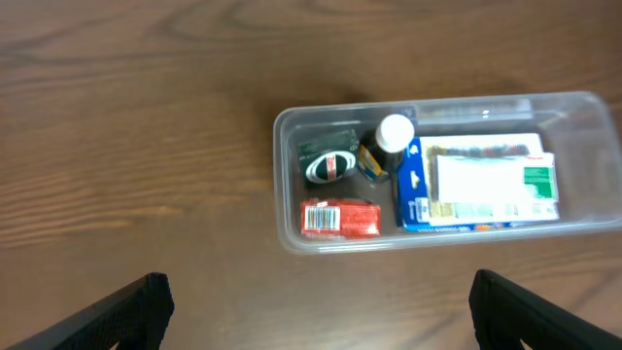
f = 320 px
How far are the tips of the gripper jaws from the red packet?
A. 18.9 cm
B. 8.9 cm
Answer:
A. 18.9 cm
